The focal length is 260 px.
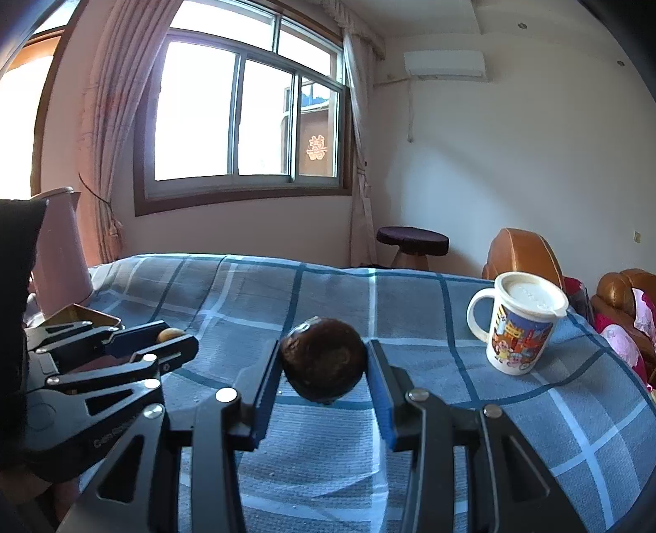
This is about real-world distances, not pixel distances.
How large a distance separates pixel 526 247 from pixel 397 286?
3.532ft

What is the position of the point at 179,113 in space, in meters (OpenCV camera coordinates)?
(-0.796, -0.856, 1.027)

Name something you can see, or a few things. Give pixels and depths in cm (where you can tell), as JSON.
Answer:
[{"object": "dark brown round fruit", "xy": [324, 366], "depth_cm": 10.4}, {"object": "pink jug", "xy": [59, 251]}, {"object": "white lidded cartoon mug", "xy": [520, 323], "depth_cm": 20.1}]

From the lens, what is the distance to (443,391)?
0.696ft

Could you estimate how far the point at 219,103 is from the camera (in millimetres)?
1209

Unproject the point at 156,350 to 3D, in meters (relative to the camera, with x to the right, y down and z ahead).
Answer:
(-0.103, 0.049, 0.121)

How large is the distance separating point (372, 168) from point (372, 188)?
0.215 metres

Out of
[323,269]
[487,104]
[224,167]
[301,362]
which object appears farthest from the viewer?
[487,104]

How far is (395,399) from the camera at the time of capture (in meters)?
0.071

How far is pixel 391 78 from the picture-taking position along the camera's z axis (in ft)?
6.750

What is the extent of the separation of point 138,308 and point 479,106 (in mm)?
2692

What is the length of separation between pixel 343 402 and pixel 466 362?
16.1 cm

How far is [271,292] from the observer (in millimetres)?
345

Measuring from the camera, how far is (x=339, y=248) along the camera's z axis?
241.7 centimetres

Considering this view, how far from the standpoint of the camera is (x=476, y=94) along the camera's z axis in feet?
5.459

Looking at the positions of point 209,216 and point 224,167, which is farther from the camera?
point 224,167

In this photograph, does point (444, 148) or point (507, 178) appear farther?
point (444, 148)

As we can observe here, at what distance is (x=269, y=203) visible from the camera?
1617mm
